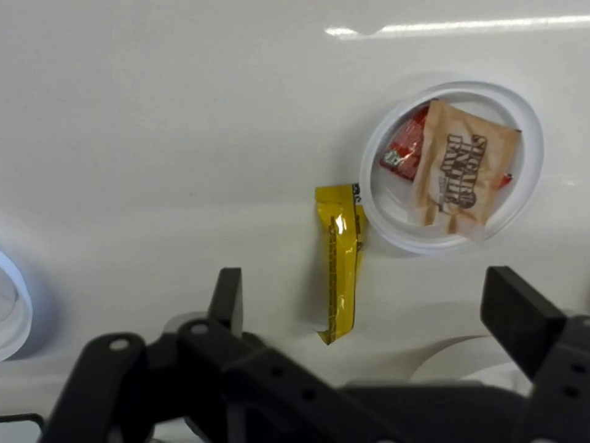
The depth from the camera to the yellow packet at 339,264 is 26 cm.
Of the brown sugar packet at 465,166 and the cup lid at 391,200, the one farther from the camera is the cup lid.
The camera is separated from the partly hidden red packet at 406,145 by 22 cm.
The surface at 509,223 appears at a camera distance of 26 cm.
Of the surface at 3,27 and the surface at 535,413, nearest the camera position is the surface at 535,413.
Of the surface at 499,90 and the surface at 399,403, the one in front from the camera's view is the surface at 399,403.
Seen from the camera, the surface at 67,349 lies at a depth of 29 cm.
